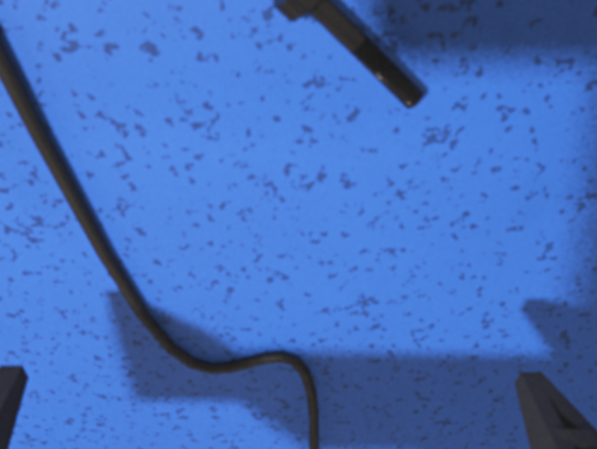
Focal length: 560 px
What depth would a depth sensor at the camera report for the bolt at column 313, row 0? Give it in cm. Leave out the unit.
8.2

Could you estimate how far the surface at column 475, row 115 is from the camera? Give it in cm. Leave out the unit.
10.7

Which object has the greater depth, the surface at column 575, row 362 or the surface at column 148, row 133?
surface at column 575, row 362

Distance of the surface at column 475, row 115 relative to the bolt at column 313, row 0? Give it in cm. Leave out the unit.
4.1

